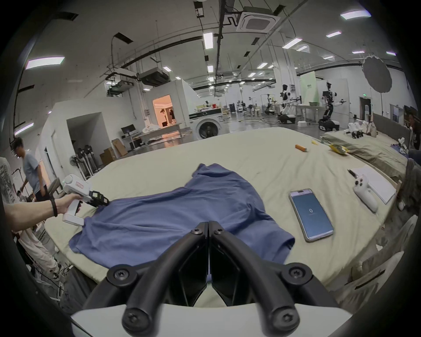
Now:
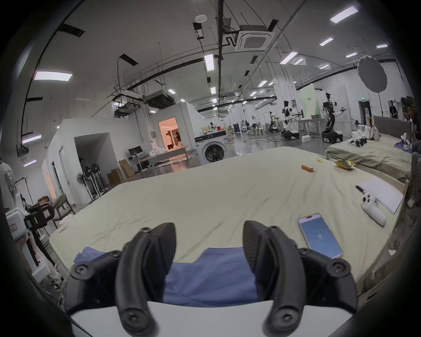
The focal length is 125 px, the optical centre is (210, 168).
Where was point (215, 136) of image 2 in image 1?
[209, 113]
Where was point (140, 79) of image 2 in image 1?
[134, 56]
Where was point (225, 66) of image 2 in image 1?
[224, 45]
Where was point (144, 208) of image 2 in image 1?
[136, 182]
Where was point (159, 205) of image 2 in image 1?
[151, 178]
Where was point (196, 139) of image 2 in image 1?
[190, 116]
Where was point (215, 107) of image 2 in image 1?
[211, 86]
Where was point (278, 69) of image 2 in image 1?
[279, 53]
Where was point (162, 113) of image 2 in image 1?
[156, 91]
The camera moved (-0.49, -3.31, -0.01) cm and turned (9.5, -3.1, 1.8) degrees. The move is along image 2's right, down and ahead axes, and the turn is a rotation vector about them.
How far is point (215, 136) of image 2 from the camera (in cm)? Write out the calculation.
Match in image 1: (209, 113)
Lens distortion: small
With the camera's turn undone = (209, 113) rotated by (-9.5, 3.1, -1.8) degrees = (214, 136)
Disparity in x = 214 - 215 = -1 px, too small to triangulate
Depth by eye ≈ 215.1 cm
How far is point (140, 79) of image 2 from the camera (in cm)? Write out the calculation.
Match in image 1: (134, 56)
Lens distortion: too large to triangulate
Depth by eye ≈ 513.4 cm
